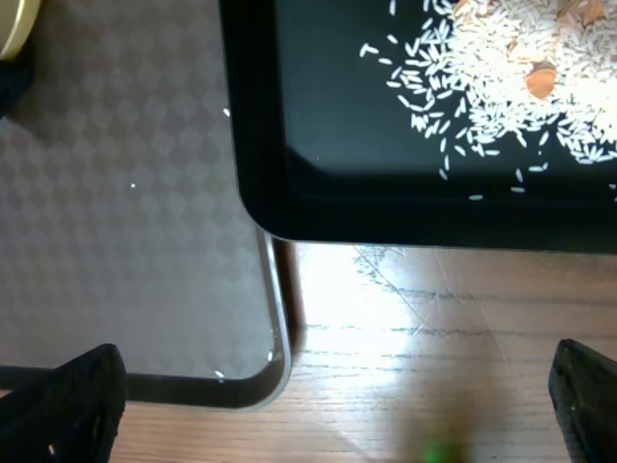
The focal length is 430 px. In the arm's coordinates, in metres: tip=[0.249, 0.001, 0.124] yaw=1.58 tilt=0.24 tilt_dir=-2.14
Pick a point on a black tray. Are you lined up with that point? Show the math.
Black tray: pixel (340, 183)
Where the gripper would land: (379, 225)
Error right in the picture ≈ -0.023 m
Error up in the picture ≈ 0.014 m
Picture right, in the arm's axes = (cos(yaw), sin(yaw)) = (cos(1.58), sin(1.58)) = (-0.009, 1.000)
Picture up, in the arm's axes = (-sin(yaw), cos(yaw)) = (-1.000, -0.009)
Move = error right × picture right + error up × picture up = -0.023 × (-0.009, 1.000) + 0.014 × (-1.000, -0.009) = (-0.014, -0.023) m
Target = tip + move = (0.249, 0.001) + (-0.014, -0.023) = (0.235, -0.022) m
Distance to move = √((-0.014)² + (-0.023)²) = 0.027 m
Lined up (within 0.02 m)? 0.027 ≥ 0.02, so no
